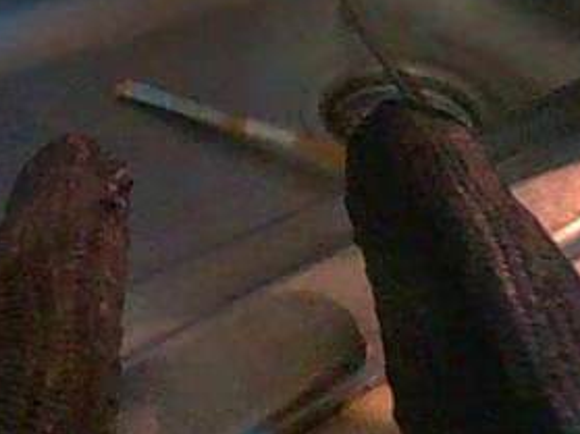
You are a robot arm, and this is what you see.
How far off is the spot at pixel (275, 5) from whoever took this picture?
a) 815 millimeters
b) 484 millimeters
b) 484 millimeters

How far are the spot at pixel (167, 279) and the spot at pixel (194, 418) from each other?
a) 39 millimeters
b) 24 millimeters
b) 24 millimeters

What's the distance from my viewpoint to the spot at pixel (17, 40)?
a) 827 millimeters
b) 440 millimeters
b) 440 millimeters

depth of the spot at pixel (167, 279)
a) 262 millimeters
b) 128 millimeters
b) 128 millimeters

